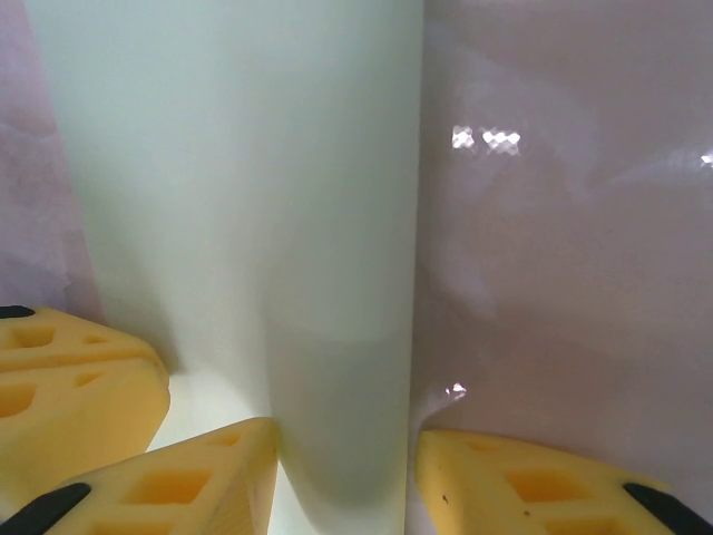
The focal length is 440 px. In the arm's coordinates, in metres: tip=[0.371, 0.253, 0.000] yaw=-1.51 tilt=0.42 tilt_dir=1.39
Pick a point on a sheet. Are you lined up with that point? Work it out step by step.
Sheet: at (340, 391)
Spot straight below the gripper: (359, 438)
Offset right in the image: about -0.001 m
Offset up in the image: about 0.015 m
Image right, in the arm's axes = (cos(yaw), sin(yaw)) = (cos(-1.51), sin(-1.51)) = (0.061, -0.998)
Image up, in the arm's axes = (-sin(yaw), cos(yaw)) = (0.998, 0.061)
Move = offset right * image right + offset up * image up = -0.001 * (0.061, -0.998) + 0.015 * (0.998, 0.061) = (0.015, 0.002) m
Target = tip + move = (0.371, 0.253) + (0.015, 0.002) = (0.386, 0.255) m
Length of the move = sqrt(0.015^2 + 0.002^2) = 0.015 m
Lined up (within 0.02 m)? 0.015 < 0.02, so yes
